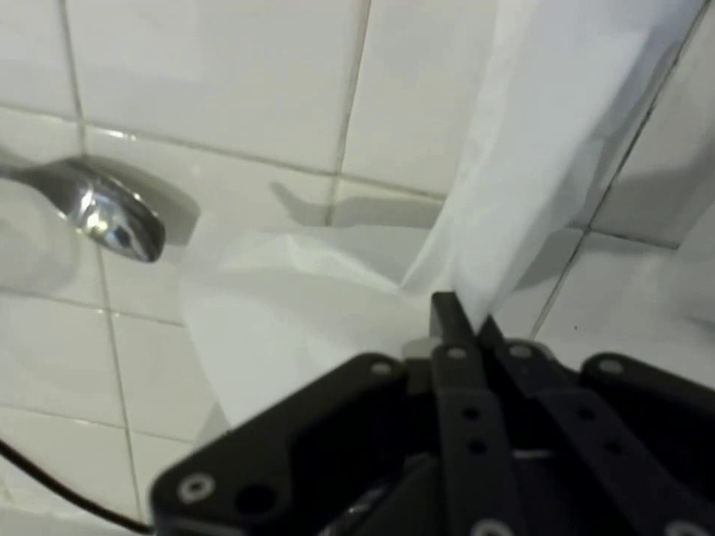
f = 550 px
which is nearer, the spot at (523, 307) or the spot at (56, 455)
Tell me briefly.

Closer: the spot at (523, 307)

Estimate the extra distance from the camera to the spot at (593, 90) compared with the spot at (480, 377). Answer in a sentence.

I'd say 4.2 centimeters.

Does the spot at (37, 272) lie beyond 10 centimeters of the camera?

yep

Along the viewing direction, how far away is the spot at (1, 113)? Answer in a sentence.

Its depth is about 23.5 centimeters.

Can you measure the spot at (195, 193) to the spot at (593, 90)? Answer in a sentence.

That's roughly 16.9 centimeters.

